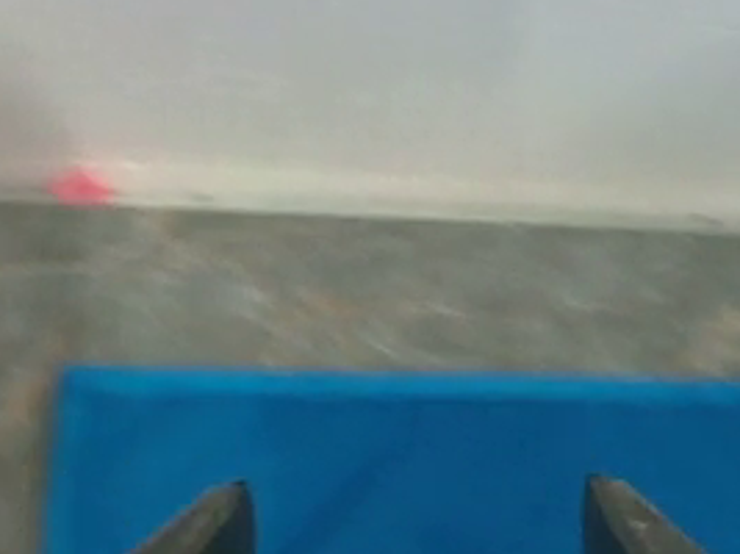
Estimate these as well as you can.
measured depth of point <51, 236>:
42.0 centimetres
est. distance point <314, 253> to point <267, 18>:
10.0 centimetres
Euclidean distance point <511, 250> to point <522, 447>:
8.7 centimetres
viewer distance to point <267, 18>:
37.6 centimetres
